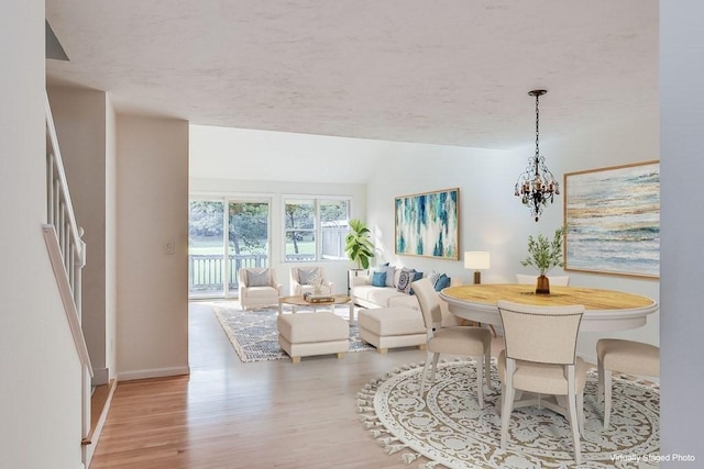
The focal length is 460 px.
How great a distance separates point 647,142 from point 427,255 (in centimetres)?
397

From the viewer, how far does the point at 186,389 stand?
3.94 metres

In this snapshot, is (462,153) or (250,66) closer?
(250,66)

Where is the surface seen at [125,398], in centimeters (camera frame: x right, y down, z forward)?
(-184, 133, 372)

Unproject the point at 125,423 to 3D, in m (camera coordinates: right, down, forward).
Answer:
(-1.59, 1.33, 3.22)

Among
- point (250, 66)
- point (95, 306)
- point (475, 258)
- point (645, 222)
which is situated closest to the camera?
point (250, 66)

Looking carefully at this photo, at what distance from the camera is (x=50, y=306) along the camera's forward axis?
176cm

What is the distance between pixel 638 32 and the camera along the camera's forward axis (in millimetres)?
2416

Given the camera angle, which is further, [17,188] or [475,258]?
[475,258]

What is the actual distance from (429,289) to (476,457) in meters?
1.65

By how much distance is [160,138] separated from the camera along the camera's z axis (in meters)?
4.30

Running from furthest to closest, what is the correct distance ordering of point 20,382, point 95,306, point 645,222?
point 645,222
point 95,306
point 20,382

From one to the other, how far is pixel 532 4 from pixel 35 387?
256 centimetres

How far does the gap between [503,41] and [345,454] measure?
2573 millimetres

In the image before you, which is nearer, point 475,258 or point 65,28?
point 65,28

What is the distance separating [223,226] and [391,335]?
540 centimetres

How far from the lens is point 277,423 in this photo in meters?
3.21

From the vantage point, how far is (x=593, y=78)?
3158 millimetres

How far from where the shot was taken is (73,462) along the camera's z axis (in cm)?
214

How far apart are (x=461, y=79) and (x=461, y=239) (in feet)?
13.0

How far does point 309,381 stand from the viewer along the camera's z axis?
13.5 feet

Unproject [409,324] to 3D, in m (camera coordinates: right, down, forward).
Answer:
(0.66, 1.04, 5.27)

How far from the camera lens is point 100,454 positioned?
276 cm
